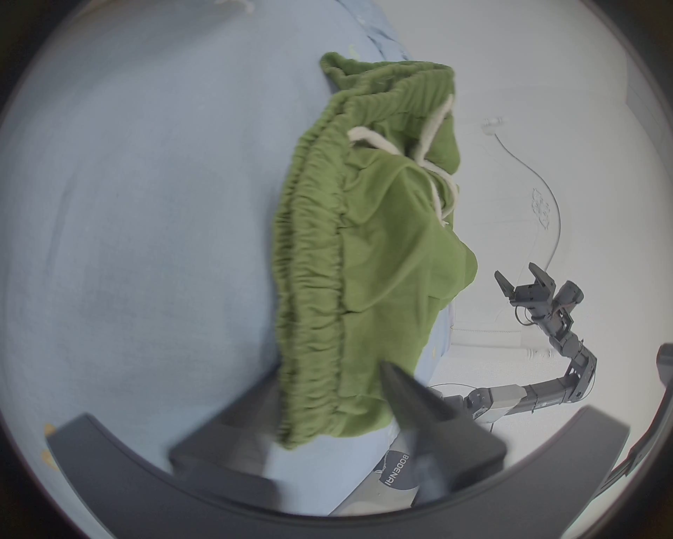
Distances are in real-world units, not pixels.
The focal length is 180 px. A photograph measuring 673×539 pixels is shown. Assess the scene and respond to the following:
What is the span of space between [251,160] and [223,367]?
0.296ft

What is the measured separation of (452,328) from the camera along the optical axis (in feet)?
2.597

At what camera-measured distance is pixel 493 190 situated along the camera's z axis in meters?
0.748

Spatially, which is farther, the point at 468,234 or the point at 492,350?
the point at 468,234

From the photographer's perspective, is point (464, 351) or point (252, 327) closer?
point (252, 327)

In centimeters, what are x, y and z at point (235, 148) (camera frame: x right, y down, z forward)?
(-4.4, -5.3, 6.4)

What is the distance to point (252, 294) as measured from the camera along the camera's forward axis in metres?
0.074

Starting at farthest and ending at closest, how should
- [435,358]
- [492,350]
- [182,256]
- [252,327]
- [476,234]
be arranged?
1. [476,234]
2. [492,350]
3. [435,358]
4. [252,327]
5. [182,256]

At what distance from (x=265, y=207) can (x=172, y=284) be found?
51mm

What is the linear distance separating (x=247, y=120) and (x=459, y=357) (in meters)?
1.044

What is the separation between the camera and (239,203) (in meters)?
0.068

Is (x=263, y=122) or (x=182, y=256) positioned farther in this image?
(x=263, y=122)

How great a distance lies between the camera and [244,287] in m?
0.071

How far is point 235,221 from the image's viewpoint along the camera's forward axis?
67 mm

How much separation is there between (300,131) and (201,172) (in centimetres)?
6.8

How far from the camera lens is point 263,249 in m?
0.080

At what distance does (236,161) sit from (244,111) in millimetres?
28

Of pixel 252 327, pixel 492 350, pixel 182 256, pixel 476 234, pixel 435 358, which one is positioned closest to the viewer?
pixel 182 256

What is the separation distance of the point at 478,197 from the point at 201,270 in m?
1.182

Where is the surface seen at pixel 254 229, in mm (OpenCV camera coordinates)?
(-36, -18, 75)

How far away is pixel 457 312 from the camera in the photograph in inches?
31.10

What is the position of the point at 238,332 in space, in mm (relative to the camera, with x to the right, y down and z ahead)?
(-39, 25, 65)

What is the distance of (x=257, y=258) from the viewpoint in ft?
0.251
